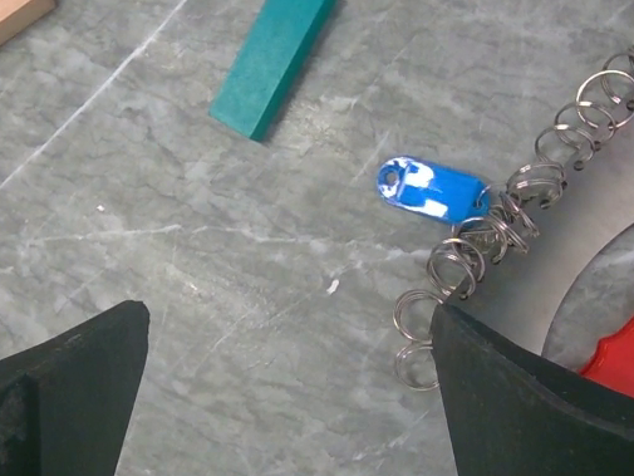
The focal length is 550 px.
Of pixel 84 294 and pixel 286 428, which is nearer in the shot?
pixel 286 428

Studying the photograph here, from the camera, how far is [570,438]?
7.1 centimetres

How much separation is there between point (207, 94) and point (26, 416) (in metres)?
0.207

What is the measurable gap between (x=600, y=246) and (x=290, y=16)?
164 mm

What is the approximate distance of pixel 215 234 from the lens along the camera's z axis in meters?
0.268

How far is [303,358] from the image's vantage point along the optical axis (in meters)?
0.258

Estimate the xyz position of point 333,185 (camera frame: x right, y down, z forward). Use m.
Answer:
(0.007, -0.024, 0.253)

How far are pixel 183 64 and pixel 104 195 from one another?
79 millimetres

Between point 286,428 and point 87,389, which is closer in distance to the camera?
point 87,389

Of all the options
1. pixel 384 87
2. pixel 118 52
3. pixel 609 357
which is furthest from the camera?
pixel 118 52

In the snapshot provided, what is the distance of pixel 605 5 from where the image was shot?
8.81 inches

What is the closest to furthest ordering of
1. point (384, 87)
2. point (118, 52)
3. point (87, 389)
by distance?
point (87, 389) < point (384, 87) < point (118, 52)

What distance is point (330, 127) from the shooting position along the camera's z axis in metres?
0.253

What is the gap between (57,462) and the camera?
0.314 feet

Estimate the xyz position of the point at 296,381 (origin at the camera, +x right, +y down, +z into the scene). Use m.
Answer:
(-0.010, 0.068, 0.259)

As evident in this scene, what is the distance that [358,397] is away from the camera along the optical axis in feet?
0.825

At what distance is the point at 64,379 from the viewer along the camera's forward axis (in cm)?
9.9

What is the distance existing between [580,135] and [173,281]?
0.198 metres

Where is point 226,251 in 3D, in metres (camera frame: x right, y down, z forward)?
(-0.044, 0.007, 0.267)

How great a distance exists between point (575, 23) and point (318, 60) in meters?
0.110

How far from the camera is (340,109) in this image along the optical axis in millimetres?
251

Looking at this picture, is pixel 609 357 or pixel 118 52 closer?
pixel 609 357
